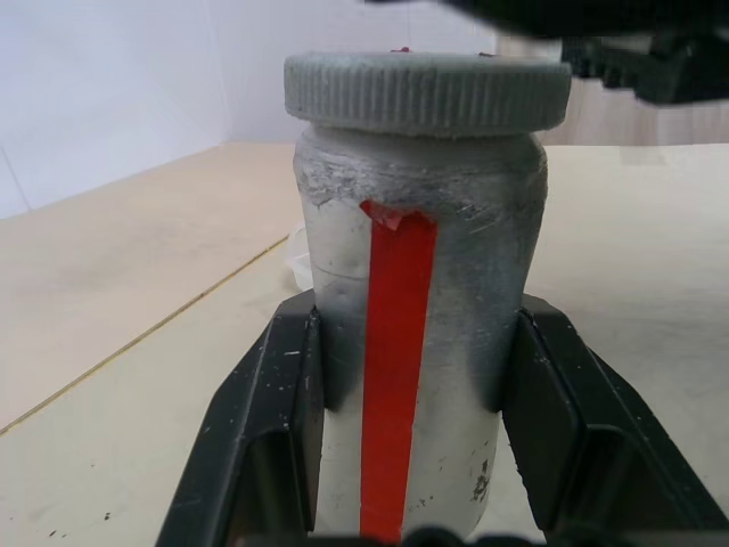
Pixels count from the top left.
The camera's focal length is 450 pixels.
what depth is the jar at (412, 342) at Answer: around 72 mm
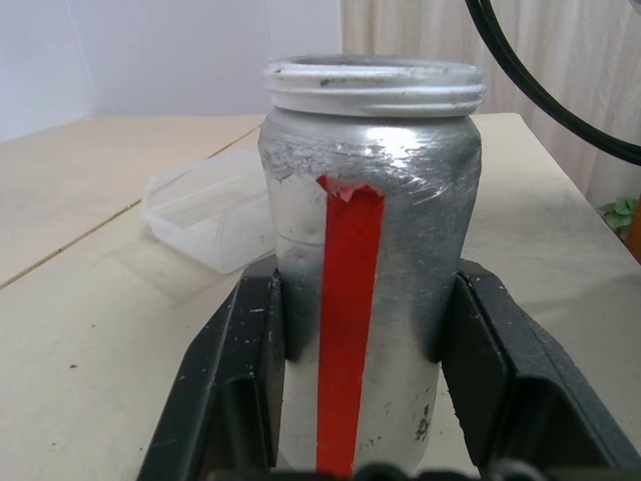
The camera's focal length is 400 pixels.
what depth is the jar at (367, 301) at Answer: around 69 mm
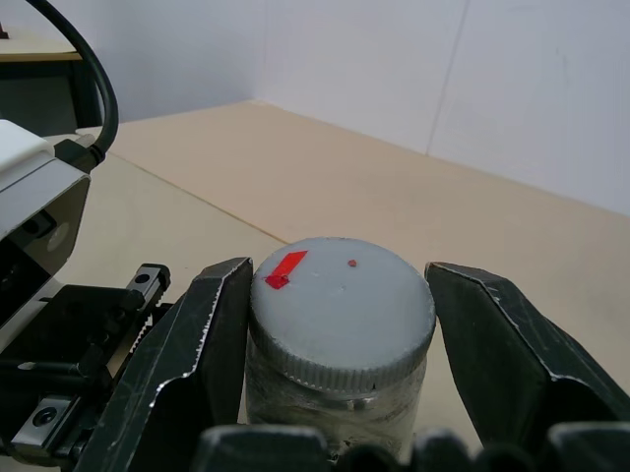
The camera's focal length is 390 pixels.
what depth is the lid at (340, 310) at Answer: around 86 mm
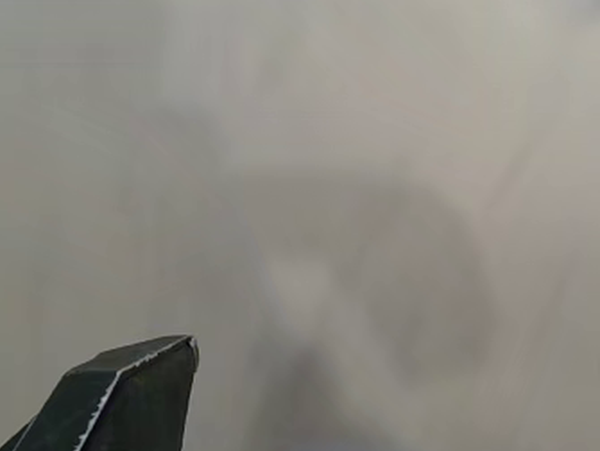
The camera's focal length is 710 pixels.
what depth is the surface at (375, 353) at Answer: around 141 mm
